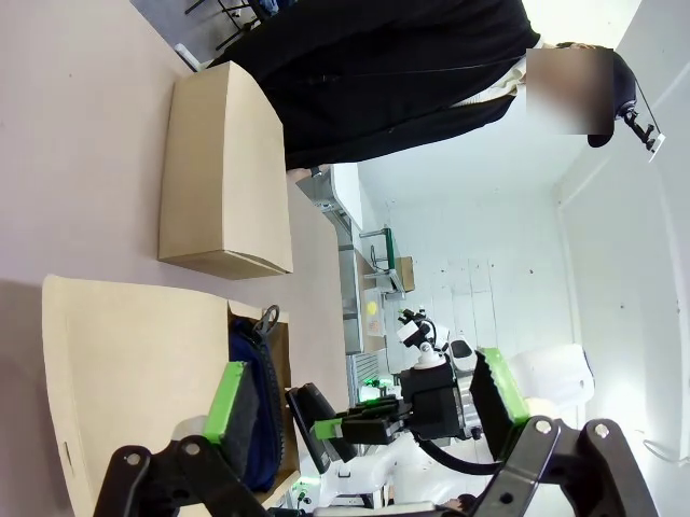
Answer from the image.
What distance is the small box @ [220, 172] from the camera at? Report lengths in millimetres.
About 387 mm.

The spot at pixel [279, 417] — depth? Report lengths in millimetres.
Approximately 459 mm.

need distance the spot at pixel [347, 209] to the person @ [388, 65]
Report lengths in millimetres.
Best guess: 962 mm.

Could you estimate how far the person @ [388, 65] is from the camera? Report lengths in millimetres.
Close to 670 mm.

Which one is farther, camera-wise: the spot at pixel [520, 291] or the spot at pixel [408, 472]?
That would be the spot at pixel [520, 291].

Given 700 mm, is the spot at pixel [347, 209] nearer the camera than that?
no

